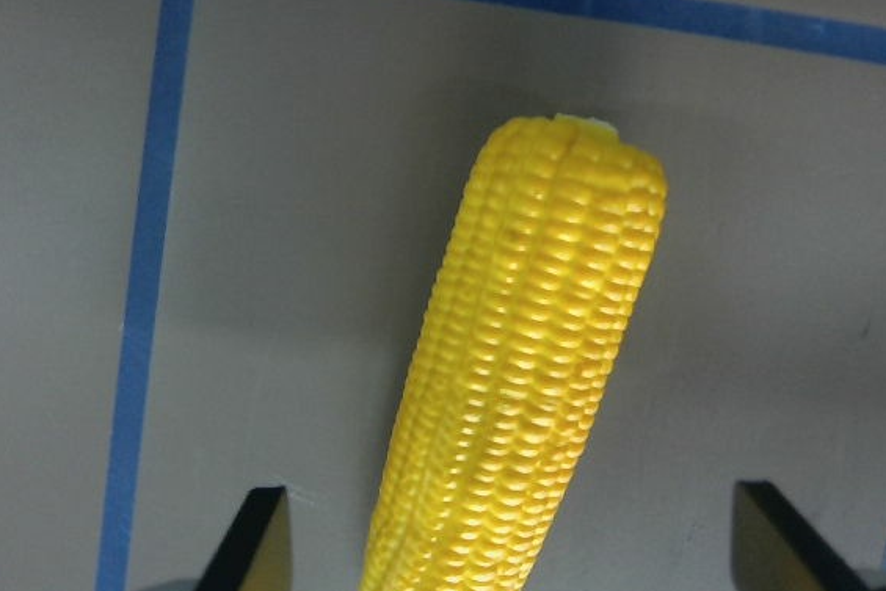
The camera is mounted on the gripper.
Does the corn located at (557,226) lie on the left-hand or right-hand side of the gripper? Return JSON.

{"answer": "right"}

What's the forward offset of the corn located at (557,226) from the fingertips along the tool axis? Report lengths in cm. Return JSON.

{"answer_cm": 0.9}

